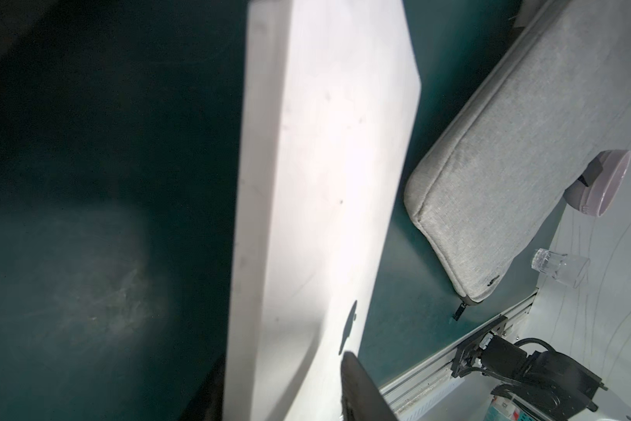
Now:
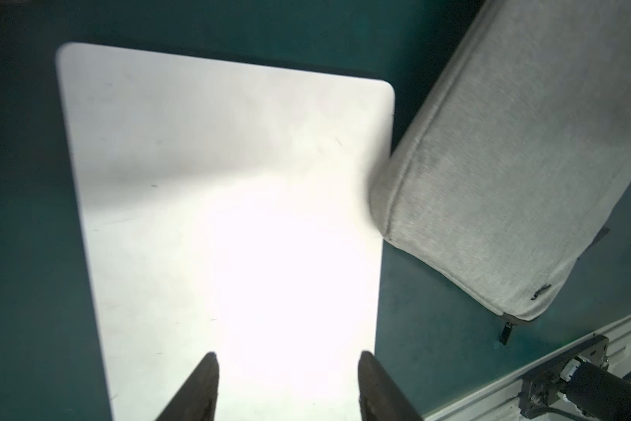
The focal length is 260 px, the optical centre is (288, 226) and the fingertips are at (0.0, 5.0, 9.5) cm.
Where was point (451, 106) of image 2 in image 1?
[486, 118]
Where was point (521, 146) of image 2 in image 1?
[518, 161]
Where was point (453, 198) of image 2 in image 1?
[469, 194]
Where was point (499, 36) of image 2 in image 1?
[528, 70]
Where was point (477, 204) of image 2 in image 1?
[481, 201]
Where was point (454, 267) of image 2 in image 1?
[451, 252]
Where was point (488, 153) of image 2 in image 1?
[499, 162]
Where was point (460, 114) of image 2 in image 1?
[491, 126]
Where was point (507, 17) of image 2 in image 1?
[536, 57]
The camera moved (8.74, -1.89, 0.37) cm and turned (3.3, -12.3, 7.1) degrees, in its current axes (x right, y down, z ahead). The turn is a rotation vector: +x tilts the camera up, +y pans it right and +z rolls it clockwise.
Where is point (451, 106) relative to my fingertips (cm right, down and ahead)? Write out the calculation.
Match in image 1: (486, 118)
Lens distortion: small
Without the rotation = (486, 118) rotated by (-3.3, 12.3, -7.1) degrees = (567, 83)
Parallax in x = 567 - 451 = 116 px
Pixels from centre = 567 - 288 = 279 px
Depth = (focal length * move right - pixels from centre * move ahead) / parallax = (260 * 8.74 - 279 * 0.37) / 116 = (2272.4 - 103.23) / 116 = 2169.17 / 116 = 18.7 cm
Right of the camera ≈ 11.8 cm
Down from the camera ≈ -8.1 cm
Offset = (right, down, depth) - fingertips = (11.8, -8.1, 18.7) - (0.0, 5.0, 9.5) = (11.8, -13.1, 9.2) cm
Would the fingertips close on that exact spot? no
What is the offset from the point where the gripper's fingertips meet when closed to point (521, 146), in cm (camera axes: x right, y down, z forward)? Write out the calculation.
Match in image 1: (518, 161)
Lens distortion: small
Without the rotation = (518, 161) rotated by (-3.3, 12.3, -7.1) degrees = (624, 124)
Parallax in x = 624 - 521 = 103 px
Pixels from centre = 624 - 288 = 336 px
Depth = (focal length * move right - pixels from centre * move ahead) / parallax = (260 * 8.74 - 336 * 0.37) / 103 = (2272.4 - 124.32) / 103 = 2148.08 / 103 = 20.9 cm
Right of the camera ≈ 18.8 cm
Down from the camera ≈ -6.1 cm
Offset = (right, down, depth) - fingertips = (18.8, -6.1, 20.9) - (0.0, 5.0, 9.5) = (18.8, -11.1, 11.4) cm
Would the fingertips close on that exact spot? no
